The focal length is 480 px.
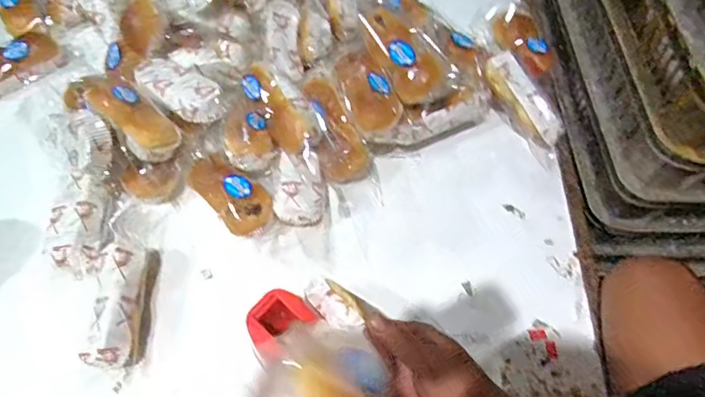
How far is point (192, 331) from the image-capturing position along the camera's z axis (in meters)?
0.586

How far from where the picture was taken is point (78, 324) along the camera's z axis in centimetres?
58.5

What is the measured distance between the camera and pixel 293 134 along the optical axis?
2.074 feet

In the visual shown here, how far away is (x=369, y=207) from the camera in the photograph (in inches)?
26.21

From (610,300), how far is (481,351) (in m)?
0.161

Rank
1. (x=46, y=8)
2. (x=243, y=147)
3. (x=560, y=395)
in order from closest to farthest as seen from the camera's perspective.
(x=560, y=395), (x=243, y=147), (x=46, y=8)

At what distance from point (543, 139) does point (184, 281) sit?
0.520 meters

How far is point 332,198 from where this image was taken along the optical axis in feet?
2.177

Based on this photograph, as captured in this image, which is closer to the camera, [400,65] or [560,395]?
[560,395]

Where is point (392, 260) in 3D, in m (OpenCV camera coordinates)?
(0.052, 0.082, 0.636)

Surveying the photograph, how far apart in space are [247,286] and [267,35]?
36.9 cm

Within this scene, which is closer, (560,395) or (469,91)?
(560,395)

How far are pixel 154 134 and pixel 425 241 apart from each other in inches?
15.02

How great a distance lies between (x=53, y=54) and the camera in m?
0.776

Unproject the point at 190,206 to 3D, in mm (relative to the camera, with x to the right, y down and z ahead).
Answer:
(-222, 10, 662)

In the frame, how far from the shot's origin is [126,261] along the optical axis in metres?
0.568

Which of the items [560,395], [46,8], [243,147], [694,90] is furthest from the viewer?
[46,8]

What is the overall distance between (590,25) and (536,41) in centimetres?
7.5

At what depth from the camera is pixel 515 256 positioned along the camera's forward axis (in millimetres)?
630

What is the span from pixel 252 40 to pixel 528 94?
0.402 m

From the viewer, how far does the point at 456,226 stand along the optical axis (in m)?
0.656

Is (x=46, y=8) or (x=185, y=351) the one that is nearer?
(x=185, y=351)

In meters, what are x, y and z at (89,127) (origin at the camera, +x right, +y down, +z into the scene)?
(-0.318, -0.086, 0.587)
